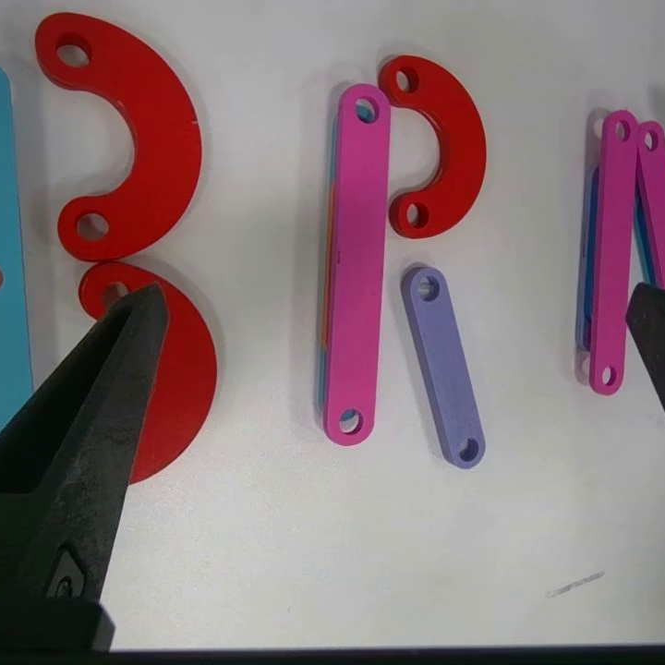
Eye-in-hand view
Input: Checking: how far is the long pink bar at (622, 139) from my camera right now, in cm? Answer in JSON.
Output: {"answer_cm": 27.5}
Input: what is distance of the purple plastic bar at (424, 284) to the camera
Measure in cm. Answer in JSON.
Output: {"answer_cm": 24.2}
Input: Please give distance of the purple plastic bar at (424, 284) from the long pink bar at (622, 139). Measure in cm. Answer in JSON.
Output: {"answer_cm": 12.3}
